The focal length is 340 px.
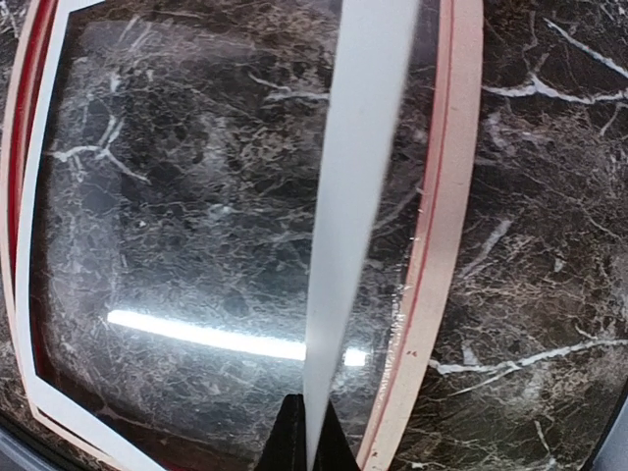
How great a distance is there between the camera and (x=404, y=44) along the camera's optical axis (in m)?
0.153

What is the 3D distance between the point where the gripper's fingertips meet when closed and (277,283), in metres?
0.098

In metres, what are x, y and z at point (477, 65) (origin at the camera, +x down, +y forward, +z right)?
(-0.082, 0.133, 0.083)

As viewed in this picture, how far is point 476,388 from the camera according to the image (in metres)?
0.176

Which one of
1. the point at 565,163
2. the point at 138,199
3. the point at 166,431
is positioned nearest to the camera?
the point at 565,163

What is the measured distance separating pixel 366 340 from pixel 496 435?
124mm

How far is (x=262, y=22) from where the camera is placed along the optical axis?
165 mm

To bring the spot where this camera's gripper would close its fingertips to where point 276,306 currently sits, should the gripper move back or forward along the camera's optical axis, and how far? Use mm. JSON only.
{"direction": "forward", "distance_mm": 95}

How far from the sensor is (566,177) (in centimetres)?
14.9

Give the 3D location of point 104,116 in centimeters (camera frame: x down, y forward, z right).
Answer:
(-8.2, 19.1, -13.6)

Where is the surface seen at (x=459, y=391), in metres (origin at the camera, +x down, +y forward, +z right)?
(0.096, 0.178, 0.096)

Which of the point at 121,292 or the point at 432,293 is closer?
the point at 432,293

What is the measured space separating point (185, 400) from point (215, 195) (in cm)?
14.8

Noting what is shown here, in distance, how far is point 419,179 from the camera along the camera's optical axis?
16.5cm

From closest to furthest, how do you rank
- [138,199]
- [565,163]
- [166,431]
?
[565,163] → [138,199] → [166,431]

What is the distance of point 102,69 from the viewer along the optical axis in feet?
0.612

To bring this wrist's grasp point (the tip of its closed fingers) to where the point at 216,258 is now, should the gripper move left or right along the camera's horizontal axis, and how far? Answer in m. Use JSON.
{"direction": "left", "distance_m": 0.052}

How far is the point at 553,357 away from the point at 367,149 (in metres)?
0.176

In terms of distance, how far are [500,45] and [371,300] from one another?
0.163 m

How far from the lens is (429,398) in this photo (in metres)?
0.182

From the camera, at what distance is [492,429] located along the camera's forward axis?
178 millimetres

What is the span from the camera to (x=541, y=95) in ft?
0.477

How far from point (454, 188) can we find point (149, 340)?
21.1cm

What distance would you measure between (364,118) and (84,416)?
0.330 metres

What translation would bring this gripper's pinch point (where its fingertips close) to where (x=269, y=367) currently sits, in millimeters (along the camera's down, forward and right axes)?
(29, 103, -22)

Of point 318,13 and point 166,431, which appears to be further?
point 166,431

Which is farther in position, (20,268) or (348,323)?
(20,268)
